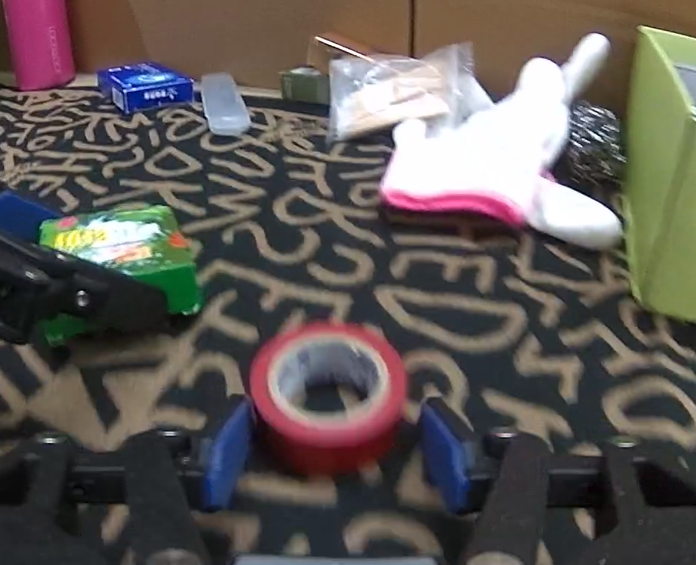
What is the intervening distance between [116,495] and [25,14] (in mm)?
557

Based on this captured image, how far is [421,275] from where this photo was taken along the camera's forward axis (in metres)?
0.240

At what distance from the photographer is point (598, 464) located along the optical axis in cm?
8.8

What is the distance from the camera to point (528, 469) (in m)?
0.086

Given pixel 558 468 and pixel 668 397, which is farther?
pixel 668 397

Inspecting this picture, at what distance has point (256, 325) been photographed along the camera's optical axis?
21.8cm

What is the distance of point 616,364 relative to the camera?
196 millimetres

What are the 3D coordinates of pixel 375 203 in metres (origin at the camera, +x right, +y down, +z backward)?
(0.014, -0.041, -0.285)

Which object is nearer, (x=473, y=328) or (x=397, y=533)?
(x=397, y=533)

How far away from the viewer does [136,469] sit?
0.083 m

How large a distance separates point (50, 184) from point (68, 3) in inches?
11.27

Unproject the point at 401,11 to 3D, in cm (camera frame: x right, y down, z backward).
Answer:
(3.8, -19.1, -35.4)

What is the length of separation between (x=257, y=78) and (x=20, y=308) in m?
0.334

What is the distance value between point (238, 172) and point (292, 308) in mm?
124

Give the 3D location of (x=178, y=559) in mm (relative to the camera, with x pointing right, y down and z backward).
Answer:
(-21, 35, -61)

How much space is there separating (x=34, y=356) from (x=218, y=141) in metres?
0.197

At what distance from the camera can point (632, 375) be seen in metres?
0.191

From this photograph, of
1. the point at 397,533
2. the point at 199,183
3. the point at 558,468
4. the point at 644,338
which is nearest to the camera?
the point at 558,468

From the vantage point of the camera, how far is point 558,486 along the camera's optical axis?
0.089 metres

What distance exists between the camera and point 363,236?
0.860 ft

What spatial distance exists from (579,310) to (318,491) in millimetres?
134

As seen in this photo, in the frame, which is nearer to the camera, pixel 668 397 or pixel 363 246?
pixel 668 397

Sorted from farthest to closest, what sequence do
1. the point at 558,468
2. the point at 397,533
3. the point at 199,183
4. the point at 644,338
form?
the point at 199,183
the point at 644,338
the point at 397,533
the point at 558,468
